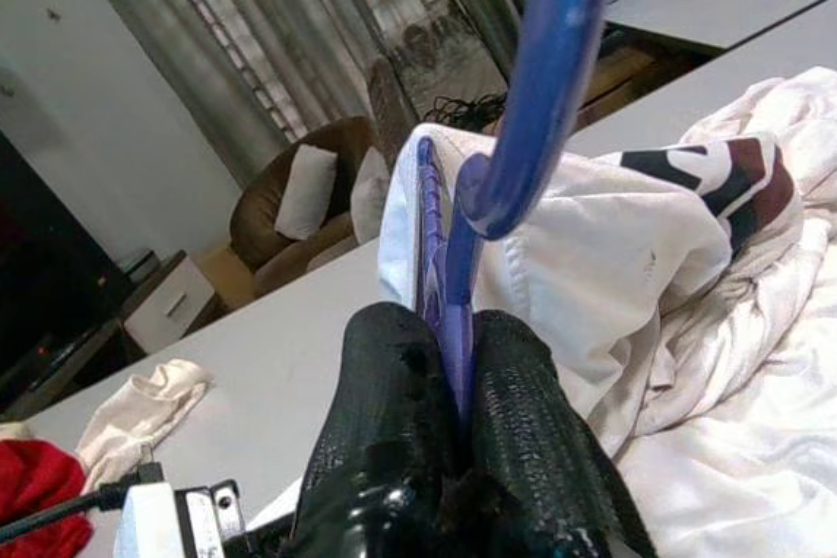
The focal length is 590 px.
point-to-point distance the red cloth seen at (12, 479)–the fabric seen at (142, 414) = 14.4 cm
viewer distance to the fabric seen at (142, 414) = 70.7 cm
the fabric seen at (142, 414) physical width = 8.2 cm
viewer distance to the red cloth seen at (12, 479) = 60.4 cm
